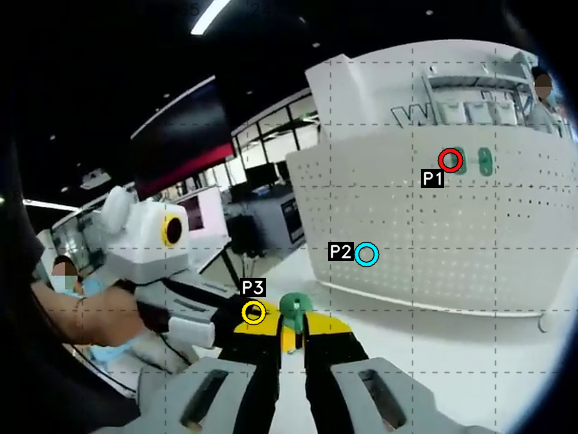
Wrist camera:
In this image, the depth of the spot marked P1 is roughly 21 centimeters.
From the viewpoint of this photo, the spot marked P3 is 14 centimeters away.
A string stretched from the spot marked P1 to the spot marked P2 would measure 27 centimeters.
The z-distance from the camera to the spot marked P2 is 40 centimeters.
